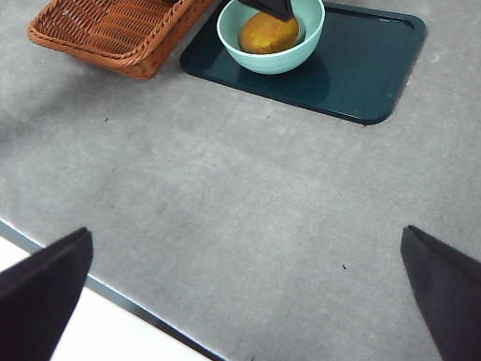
If the robot's other arm moved the bowl at column 300, row 55 into line with this gripper, toward which side of the image would it move it? Answer: left
Would the golden oval fruit at column 269, row 32 be close enough for the gripper fingertips to reach if they can move at most 0.7 metres in a straight line? Answer: Yes
